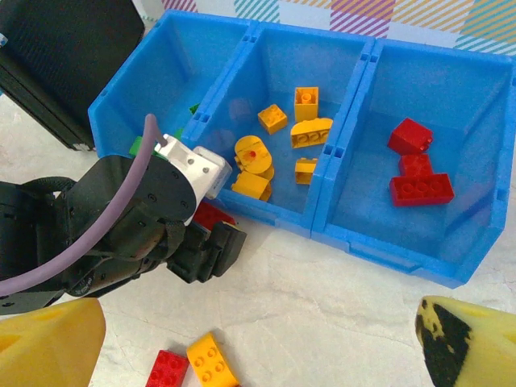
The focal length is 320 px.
Please determine whether the long blue plastic three-compartment bin near (234,66) exceeds 0.5 m in straight-line distance from the gripper's fingertips. Reply YES or NO.
Answer: NO.
For alignment with the gripper, which side of the frame should the yellow lego near (307,133) be shifted toward?
Answer: Left.
Answer down or up: on screen, which way is the yellow lego near (307,133) from the long blue plastic three-compartment bin near (234,66)?
Answer: Down.
